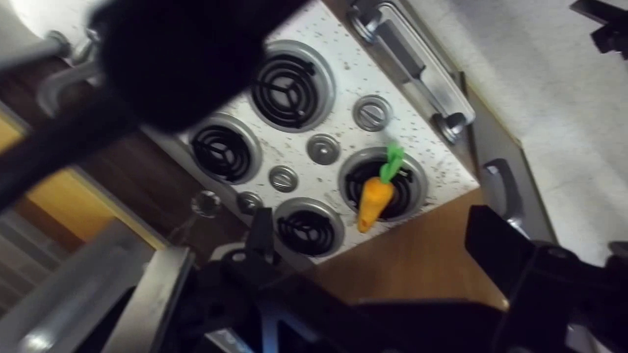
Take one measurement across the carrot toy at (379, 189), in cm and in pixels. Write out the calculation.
Actual span ~ 4.2 cm
Endpoints: (367, 181), (392, 197)
Apparent span = sqrt((392 - 367)**2 + (197 - 181)**2) = 30 px
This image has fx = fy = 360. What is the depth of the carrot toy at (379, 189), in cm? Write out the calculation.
Depth = focal length * actual span / apparent span = 360 * 4.2 / 30 = 50.4 cm
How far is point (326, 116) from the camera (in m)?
0.52
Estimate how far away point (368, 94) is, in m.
0.48
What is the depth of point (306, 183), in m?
0.59
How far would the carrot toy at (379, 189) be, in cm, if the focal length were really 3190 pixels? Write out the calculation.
Depth = focal length * actual span / apparent span = 3190 * 4.2 / 30 = 446.6 cm
